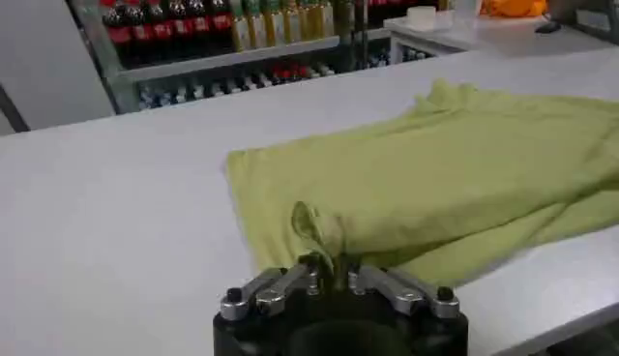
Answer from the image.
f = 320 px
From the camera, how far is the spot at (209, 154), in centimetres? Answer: 45.6 cm
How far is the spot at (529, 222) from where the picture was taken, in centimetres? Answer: 27.8 cm
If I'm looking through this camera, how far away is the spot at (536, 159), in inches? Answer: 13.8 in
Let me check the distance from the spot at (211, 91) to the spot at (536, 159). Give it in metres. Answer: 1.301 m
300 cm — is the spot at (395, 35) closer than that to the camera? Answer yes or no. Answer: yes
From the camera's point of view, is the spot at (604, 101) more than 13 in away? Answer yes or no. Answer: yes
